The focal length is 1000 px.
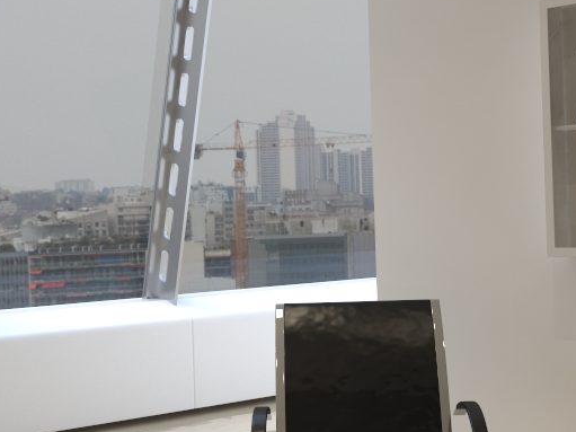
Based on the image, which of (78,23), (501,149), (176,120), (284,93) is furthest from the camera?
(284,93)

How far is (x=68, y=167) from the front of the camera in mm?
6208

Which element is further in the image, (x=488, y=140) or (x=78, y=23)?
(x=78, y=23)

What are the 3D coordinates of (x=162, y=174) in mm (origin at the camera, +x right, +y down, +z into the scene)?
(-822, -275, 6572)

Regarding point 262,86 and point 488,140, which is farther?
point 262,86

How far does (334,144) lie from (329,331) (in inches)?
148

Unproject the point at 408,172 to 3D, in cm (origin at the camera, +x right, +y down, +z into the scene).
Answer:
(51, -18, 418)

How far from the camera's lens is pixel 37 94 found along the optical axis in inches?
235

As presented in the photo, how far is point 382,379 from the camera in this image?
3.64m

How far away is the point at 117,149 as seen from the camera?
6.37m

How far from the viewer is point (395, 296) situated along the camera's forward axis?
425 cm

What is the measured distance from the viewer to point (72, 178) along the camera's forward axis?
6.24 meters

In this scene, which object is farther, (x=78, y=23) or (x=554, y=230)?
(x=78, y=23)

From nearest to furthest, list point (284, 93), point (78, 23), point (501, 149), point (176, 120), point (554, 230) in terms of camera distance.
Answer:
point (554, 230)
point (501, 149)
point (78, 23)
point (176, 120)
point (284, 93)

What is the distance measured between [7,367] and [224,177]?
200 cm

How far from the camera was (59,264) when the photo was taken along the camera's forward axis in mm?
6356

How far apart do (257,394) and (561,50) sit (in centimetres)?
380

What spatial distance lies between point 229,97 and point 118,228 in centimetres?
115

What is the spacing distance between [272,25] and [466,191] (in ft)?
10.2

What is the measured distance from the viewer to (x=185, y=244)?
6.86 meters

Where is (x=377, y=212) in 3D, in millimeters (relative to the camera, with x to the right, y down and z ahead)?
(383, -15, 4299)

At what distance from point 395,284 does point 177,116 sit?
2662 mm

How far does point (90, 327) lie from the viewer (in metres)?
6.02
